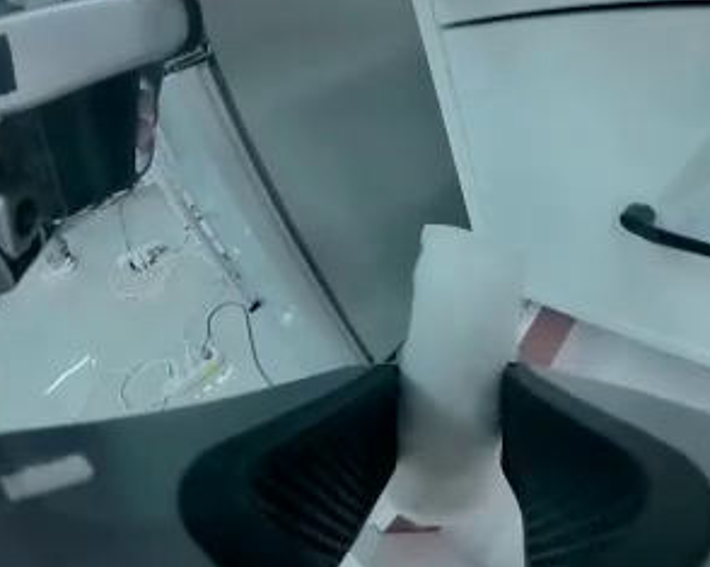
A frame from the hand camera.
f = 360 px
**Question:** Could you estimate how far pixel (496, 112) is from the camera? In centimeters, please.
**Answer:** 18.1 cm.

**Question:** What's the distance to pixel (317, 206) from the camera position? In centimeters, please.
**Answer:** 59.7 cm.

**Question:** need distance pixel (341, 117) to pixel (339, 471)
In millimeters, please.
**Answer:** 560 mm.

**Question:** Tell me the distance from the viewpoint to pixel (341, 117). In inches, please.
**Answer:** 21.8 in.

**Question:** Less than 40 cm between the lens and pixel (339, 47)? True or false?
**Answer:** False.

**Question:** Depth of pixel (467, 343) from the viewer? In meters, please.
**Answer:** 0.101 m.

